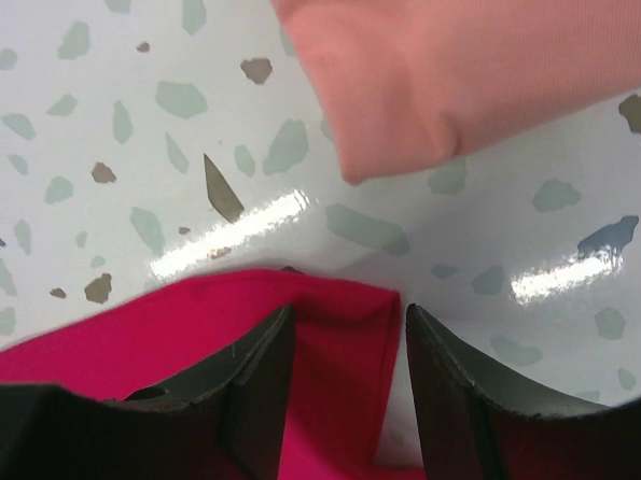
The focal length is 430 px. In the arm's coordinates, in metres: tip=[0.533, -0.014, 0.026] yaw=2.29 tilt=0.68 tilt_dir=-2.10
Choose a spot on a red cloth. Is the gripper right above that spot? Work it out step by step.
Red cloth: pixel (123, 350)
Spot straight below the gripper: (354, 309)
Offset right in the picture ≈ -0.109 m
Offset up in the picture ≈ -0.031 m
Picture right, in the arm's axes = (cos(yaw), sin(yaw)) = (cos(2.29), sin(2.29)) = (-0.659, 0.752)
Picture up, in the arm's axes = (-sin(yaw), cos(yaw)) = (-0.752, -0.659)
Move = offset right * picture right + offset up * picture up = -0.109 * (-0.659, 0.752) + (-0.031) * (-0.752, -0.659) = (0.095, -0.062) m
New position = tip + move = (0.533, -0.014) + (0.095, -0.062) = (0.628, -0.076) m
Distance to move = sqrt(0.095^2 + (-0.062)^2) = 0.113 m
Lined up (within 0.02 m)? 0.113 >= 0.02, so no
